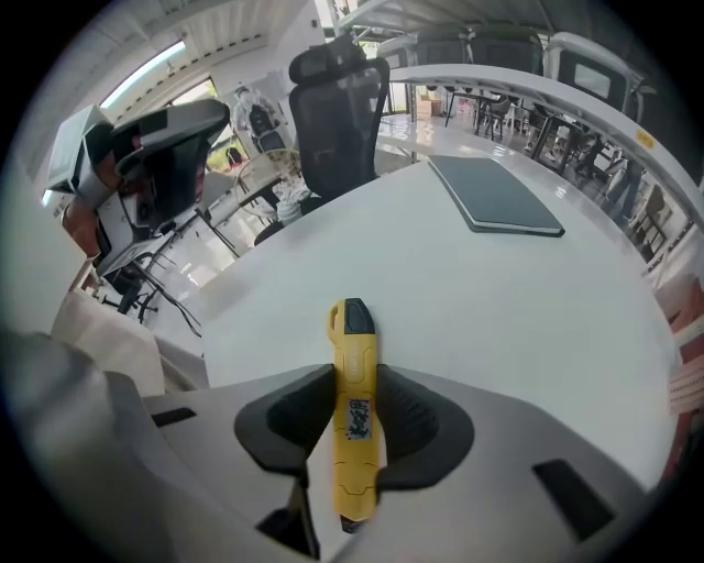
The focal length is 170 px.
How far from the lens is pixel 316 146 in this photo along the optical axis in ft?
2.15

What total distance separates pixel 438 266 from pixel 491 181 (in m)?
0.21

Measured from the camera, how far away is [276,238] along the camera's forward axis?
223 millimetres

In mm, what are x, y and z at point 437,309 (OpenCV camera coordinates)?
(70, 22, 133)

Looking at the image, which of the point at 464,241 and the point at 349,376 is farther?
the point at 464,241

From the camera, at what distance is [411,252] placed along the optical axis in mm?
168

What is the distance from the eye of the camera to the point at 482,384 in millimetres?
96

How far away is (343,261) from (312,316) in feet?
0.22

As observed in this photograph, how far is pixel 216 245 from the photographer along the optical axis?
1912mm

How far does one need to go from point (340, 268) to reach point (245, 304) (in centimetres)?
11.7

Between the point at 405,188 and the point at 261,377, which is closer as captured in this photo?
the point at 261,377

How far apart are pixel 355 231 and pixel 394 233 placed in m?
0.05

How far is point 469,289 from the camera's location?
13.6 centimetres

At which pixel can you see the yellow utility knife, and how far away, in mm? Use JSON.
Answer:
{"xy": [353, 418], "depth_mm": 94}

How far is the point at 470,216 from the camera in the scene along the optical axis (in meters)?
0.17

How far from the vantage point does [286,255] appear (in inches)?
7.84

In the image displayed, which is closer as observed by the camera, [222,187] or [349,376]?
[349,376]

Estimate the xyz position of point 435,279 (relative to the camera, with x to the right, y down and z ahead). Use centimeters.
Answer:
(7.5, -0.4, 14.8)
